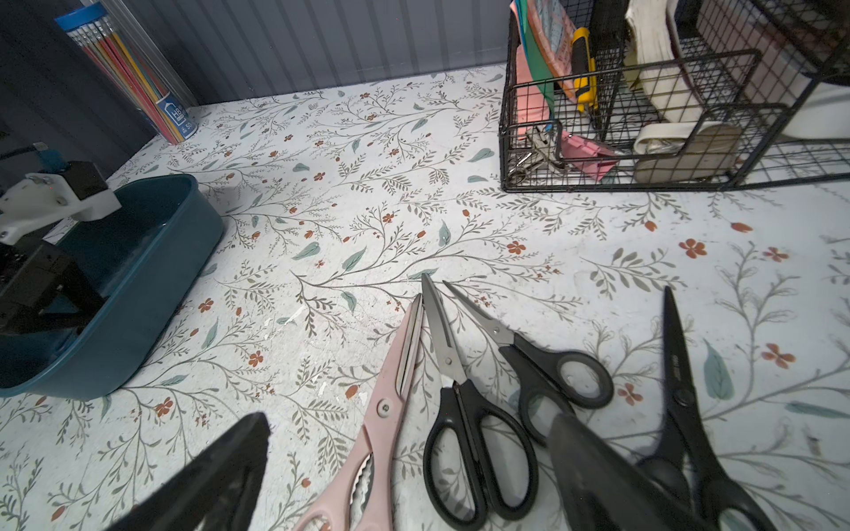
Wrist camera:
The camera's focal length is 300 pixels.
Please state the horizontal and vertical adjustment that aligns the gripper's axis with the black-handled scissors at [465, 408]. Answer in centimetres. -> It's 3.5 centimeters right and 8.9 centimeters down.
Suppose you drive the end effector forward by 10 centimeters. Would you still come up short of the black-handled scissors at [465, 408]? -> No
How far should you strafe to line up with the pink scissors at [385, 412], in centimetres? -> Probably 2.1 centimeters left.
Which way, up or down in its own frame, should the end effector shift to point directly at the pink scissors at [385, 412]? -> It's down.
